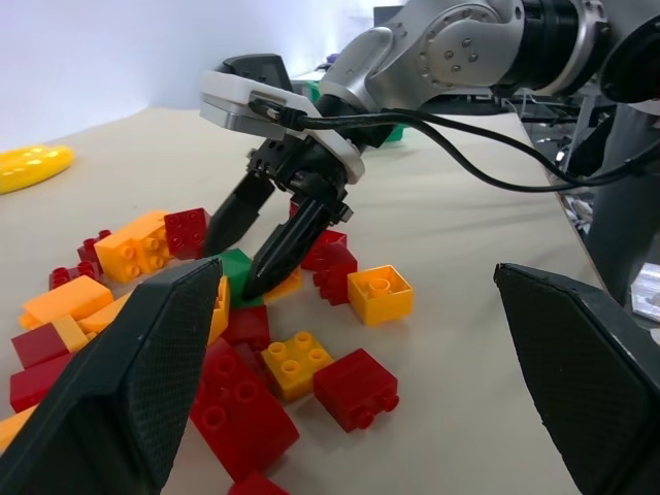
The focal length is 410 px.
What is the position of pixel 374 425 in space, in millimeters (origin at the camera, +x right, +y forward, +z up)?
(21, 192, -84)

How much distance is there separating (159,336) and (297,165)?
19.4 centimetres

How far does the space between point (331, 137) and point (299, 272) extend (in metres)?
0.100

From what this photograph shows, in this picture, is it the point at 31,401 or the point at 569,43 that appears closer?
the point at 31,401

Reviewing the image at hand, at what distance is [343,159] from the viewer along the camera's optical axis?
9.86 inches

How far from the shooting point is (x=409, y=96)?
0.850ft

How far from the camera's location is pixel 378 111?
10.27 inches

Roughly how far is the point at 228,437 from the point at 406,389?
9.5cm

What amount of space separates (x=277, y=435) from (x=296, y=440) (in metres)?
0.026

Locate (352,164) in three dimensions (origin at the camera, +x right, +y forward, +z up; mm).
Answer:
(14, 256, 53)

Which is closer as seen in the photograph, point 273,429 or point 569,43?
point 273,429

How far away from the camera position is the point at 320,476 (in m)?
0.171

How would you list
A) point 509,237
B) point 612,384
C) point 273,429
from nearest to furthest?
point 612,384 → point 273,429 → point 509,237

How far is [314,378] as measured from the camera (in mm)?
197

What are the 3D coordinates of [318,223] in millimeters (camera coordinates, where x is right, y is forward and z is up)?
(-7, 251, 16)

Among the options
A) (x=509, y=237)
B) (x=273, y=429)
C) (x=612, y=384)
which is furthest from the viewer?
(x=509, y=237)

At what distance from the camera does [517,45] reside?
9.64 inches

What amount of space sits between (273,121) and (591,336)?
0.634 ft

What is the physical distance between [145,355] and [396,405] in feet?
0.499

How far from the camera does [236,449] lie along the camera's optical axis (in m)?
0.158

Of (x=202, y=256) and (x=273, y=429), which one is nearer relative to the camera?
(x=273, y=429)

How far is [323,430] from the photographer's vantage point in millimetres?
191

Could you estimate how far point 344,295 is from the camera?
0.267 meters
